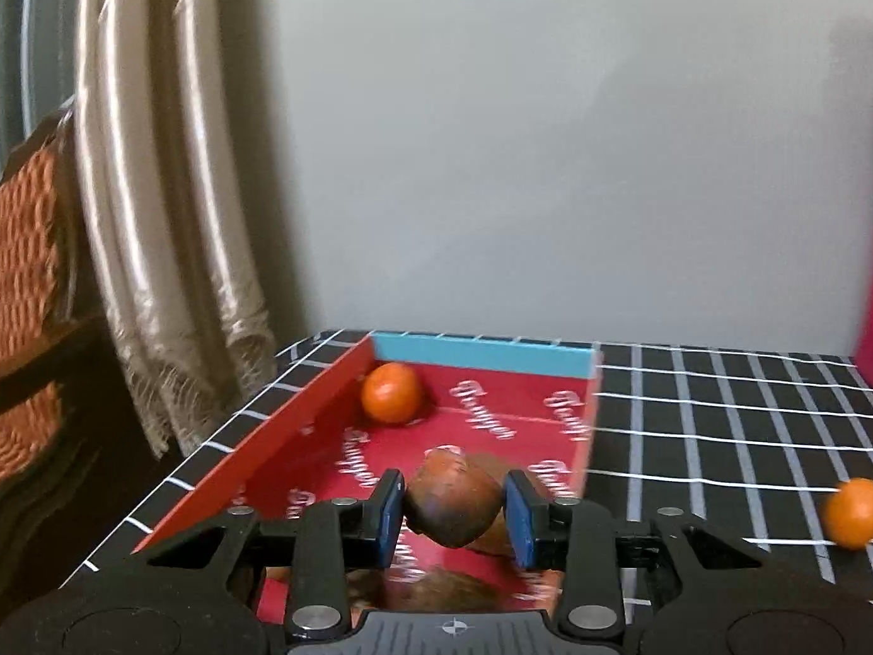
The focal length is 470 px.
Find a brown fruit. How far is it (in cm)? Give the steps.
Pixel: (453, 500)
Endpoints: (429, 537), (474, 464)
Apparent span = sqrt((474 - 429)^2 + (537 - 464)^2) = 86 px
True span ≈ 2.5 cm
Depth = focal length * true span / apparent span = 470 * 2.5 / 86 = 13.7 cm
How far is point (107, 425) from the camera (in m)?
0.544
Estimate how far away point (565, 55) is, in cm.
36.4
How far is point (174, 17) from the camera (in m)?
0.352
